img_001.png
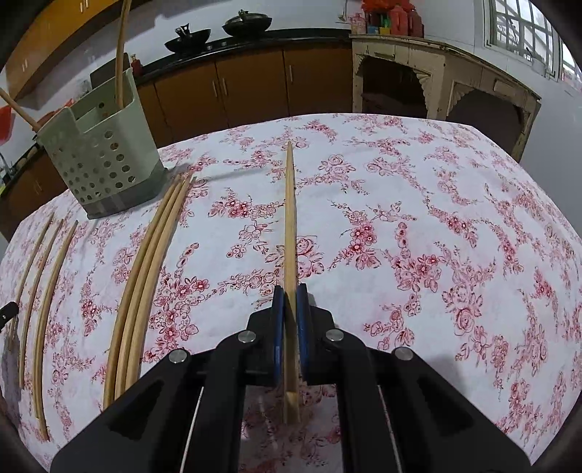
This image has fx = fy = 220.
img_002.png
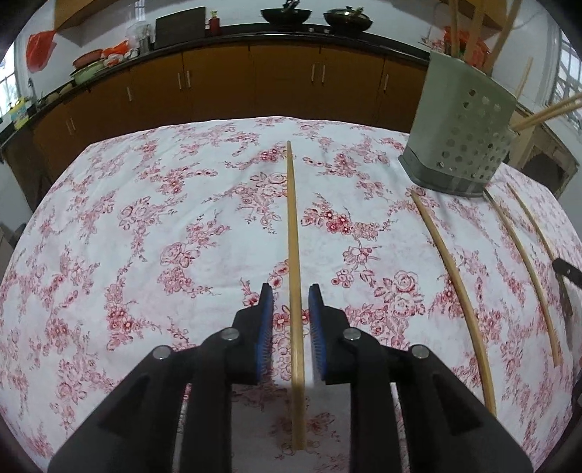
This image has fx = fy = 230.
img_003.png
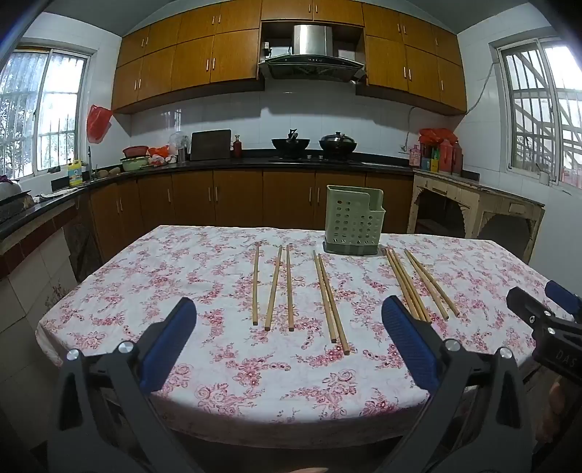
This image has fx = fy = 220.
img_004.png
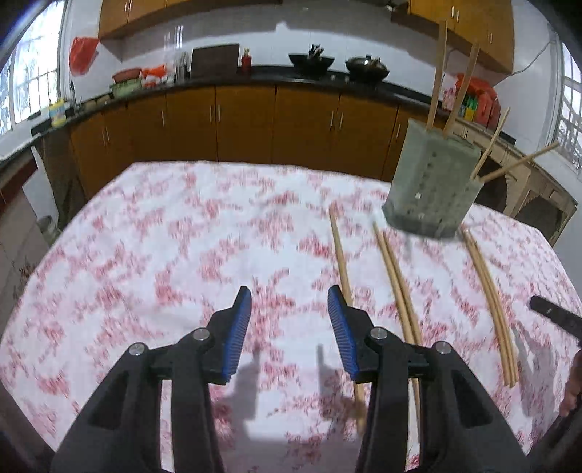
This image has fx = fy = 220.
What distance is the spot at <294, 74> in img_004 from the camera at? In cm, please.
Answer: ~131.3 cm
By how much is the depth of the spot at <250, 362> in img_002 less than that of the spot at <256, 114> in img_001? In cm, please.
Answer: 114.1 cm
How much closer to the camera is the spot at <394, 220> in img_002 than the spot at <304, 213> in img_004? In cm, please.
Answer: 12.3 cm
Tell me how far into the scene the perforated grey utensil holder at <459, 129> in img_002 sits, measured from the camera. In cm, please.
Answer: ~15.4 cm
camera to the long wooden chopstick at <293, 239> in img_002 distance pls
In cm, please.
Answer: ~15.9 cm
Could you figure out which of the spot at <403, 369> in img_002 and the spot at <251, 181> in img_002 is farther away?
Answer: the spot at <251, 181> in img_002
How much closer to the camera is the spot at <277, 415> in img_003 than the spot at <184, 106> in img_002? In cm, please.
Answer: 93.6 cm
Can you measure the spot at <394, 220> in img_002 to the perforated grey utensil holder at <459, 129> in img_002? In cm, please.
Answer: ~11.8 cm
